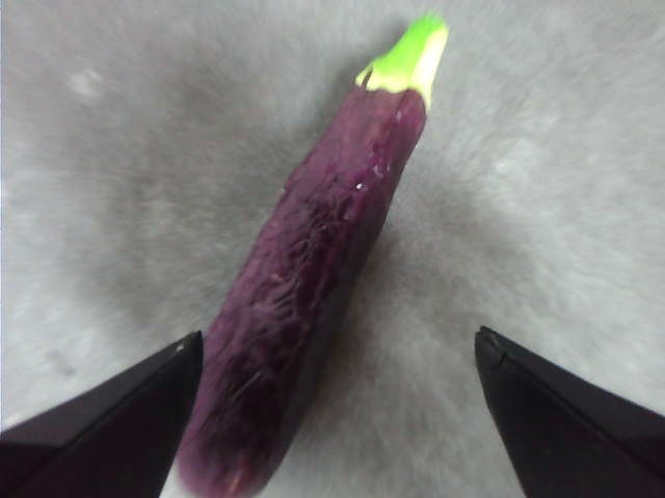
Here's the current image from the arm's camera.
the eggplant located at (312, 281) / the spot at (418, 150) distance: 2.7 inches
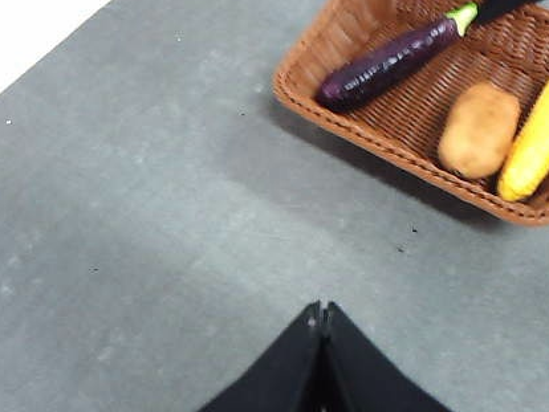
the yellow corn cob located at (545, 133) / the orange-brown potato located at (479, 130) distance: 2.2 inches
